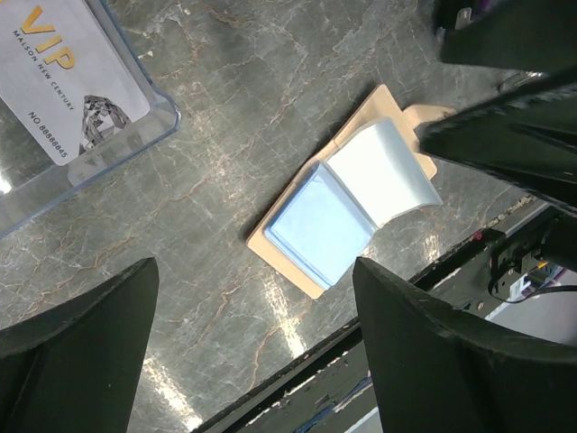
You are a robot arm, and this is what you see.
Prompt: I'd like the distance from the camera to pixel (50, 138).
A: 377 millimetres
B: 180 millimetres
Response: B

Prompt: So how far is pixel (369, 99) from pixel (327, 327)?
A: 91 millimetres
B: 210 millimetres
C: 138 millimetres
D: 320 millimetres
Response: B

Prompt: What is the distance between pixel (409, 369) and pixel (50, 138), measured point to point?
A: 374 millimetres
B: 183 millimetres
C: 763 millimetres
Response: B

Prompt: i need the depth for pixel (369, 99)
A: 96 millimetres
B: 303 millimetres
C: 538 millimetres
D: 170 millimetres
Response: B

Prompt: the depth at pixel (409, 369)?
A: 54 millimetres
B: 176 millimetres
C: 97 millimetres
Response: C

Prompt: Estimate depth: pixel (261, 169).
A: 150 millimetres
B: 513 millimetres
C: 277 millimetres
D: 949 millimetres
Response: C

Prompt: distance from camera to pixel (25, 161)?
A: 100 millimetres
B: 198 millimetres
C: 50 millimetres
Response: B

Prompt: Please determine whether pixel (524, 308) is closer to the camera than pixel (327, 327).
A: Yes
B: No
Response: B

